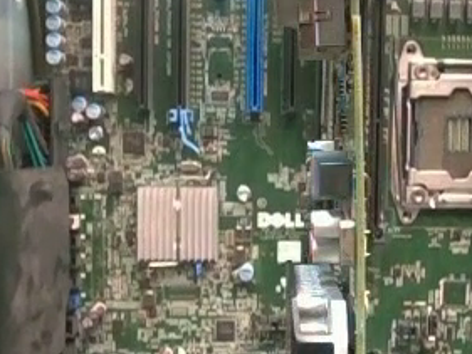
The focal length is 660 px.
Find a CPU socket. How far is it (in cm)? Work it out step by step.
Position in the image: (459, 111)
Edge pixels: (456, 208), (459, 58)
Span in pixels = sqrt((459 - 456)^2 + (208 - 58)^2) = 150 px
Actual span ≈ 8.4 cm
Depth = focal length * actual span / span in pixels = 660 * 8.4 / 150 = 37.0 cm
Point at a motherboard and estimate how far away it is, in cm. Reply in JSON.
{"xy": [210, 166], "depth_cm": 37.1}
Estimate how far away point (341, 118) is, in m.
0.369
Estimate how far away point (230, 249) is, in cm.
37.5
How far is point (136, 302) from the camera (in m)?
0.375
